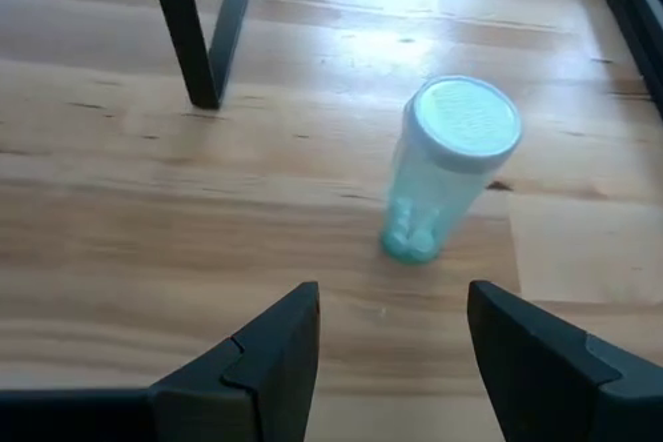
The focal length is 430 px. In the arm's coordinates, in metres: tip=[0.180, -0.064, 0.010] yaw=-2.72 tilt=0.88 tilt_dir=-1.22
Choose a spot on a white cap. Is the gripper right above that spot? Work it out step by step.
White cap: at (462, 117)
Spot straight below the gripper: (383, 333)
Gap right in the picture ≈ 0.011 m
Gap up in the picture ≈ 0.034 m
Picture right, in the arm's axes = (cos(yaw), sin(yaw)) = (cos(-2.72), sin(-2.72)) = (-0.912, -0.409)
Picture up, in the arm's axes = (-sin(yaw), cos(yaw)) = (0.409, -0.912)
Move = gap right * picture right + gap up * picture up = 0.011 * (-0.912, -0.409) + 0.034 * (0.409, -0.912) = (0.004, -0.036) m
New position = tip + move = (0.180, -0.064) + (0.004, -0.036) = (0.184, -0.100) m
Length of the move = sqrt(0.004^2 + (-0.036)^2) = 0.036 m
Lined up (within 0.02 m)? 0.036 >= 0.02, so no
